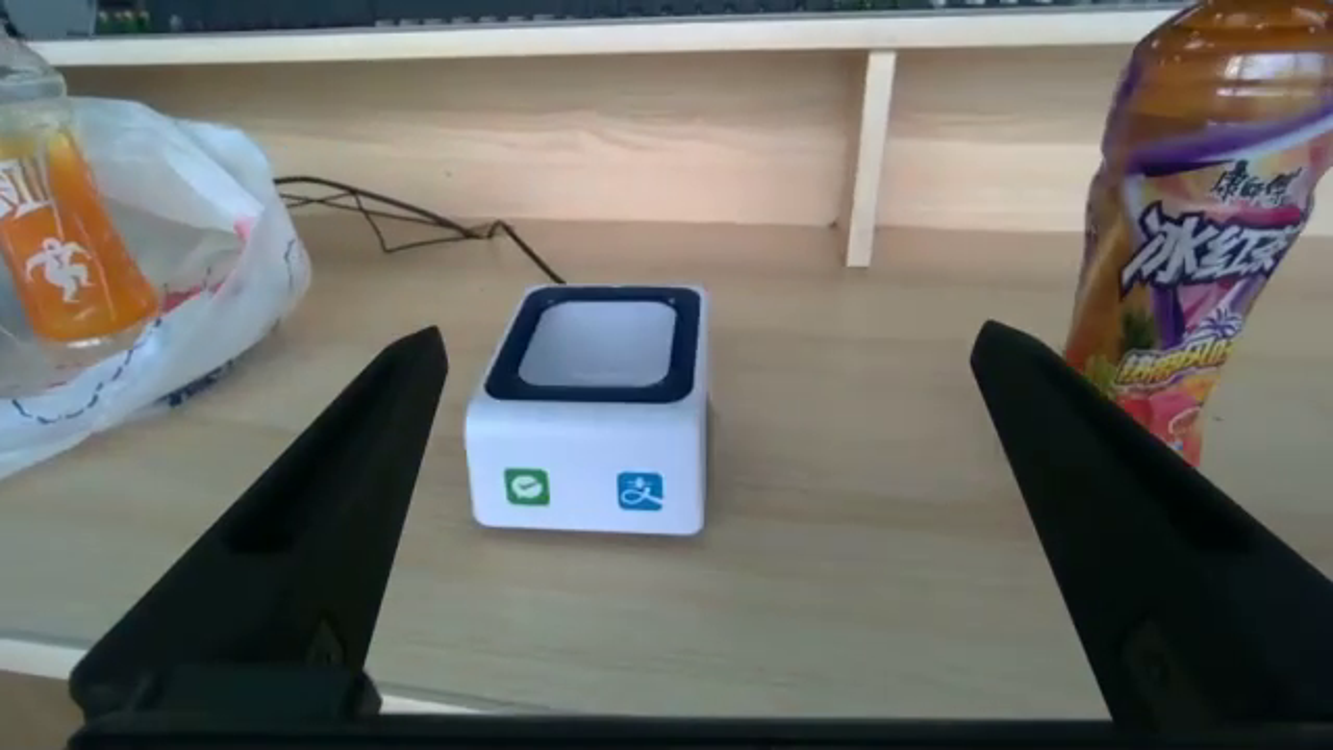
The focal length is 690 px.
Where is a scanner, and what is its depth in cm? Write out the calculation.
Position in the image: (590, 413)
Edges: (467, 406), (707, 411)
Apparent span = √((707 - 467)² + (411 - 406)²) = 240 px
Actual span ≈ 9.5 cm
Distance = focal length × actual span / apparent span = 690 × 9.5 / 240 = 27.3 cm
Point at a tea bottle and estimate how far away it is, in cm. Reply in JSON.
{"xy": [1190, 238], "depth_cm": 22.7}
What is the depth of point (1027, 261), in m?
0.526
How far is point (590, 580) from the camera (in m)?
0.278
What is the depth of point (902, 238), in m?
0.580
